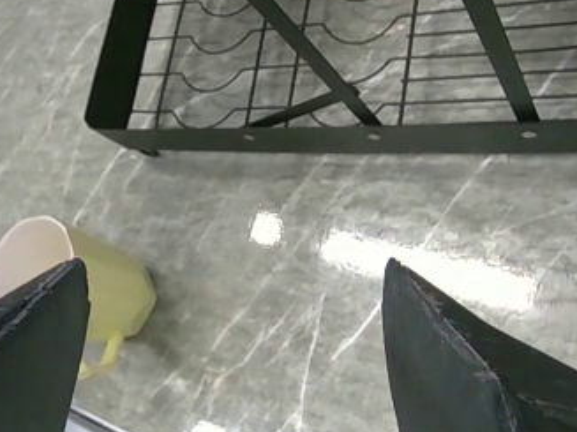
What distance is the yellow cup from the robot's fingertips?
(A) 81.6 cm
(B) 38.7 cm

(B) 38.7 cm

